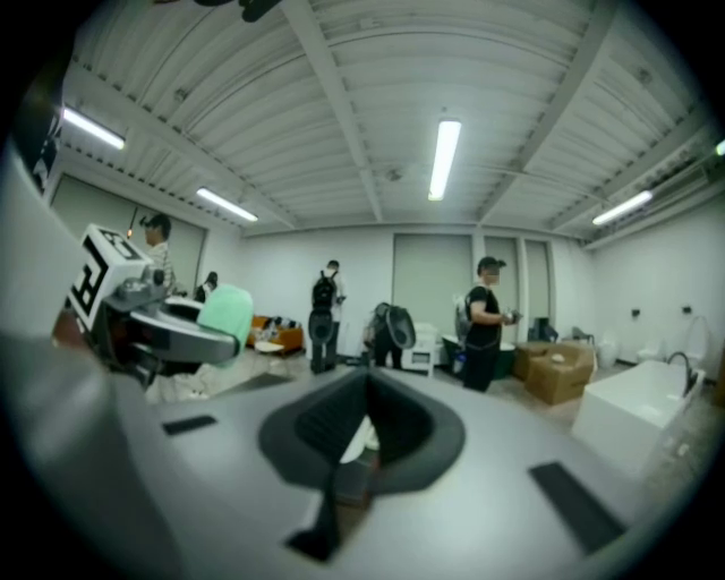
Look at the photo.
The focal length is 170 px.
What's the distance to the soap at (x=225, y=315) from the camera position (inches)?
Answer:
Roughly 5.3 in.
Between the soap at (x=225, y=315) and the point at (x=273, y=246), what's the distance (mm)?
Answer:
Roughly 4548 mm.
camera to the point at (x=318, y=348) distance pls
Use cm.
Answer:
Roughly 243.1 cm.
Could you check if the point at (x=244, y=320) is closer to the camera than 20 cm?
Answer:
Yes.
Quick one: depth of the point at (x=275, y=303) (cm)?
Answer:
Roughly 374.7 cm.
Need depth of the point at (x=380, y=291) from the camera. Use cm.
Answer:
Roughly 331.2 cm.
